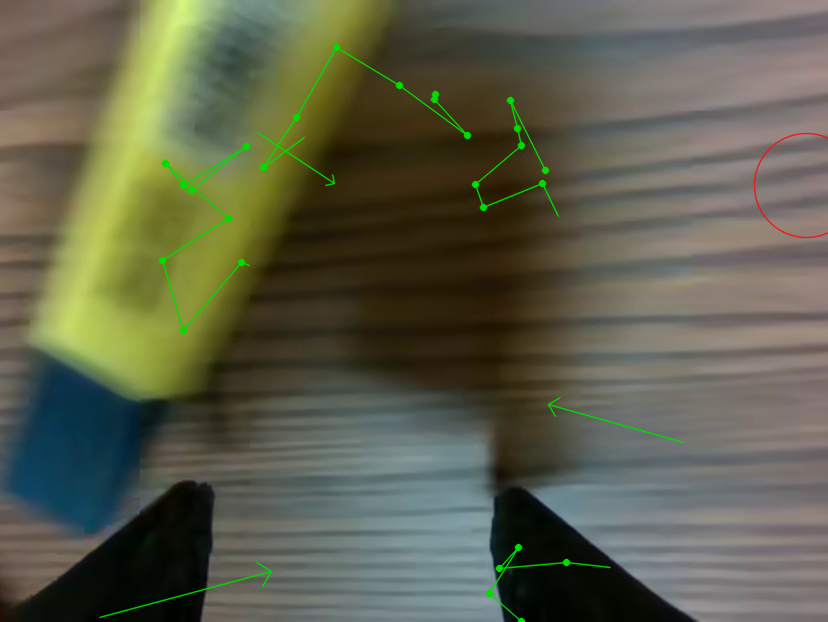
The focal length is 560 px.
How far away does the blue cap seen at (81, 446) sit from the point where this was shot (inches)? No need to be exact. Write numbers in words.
Four inches

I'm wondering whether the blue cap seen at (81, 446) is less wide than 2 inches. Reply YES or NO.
YES

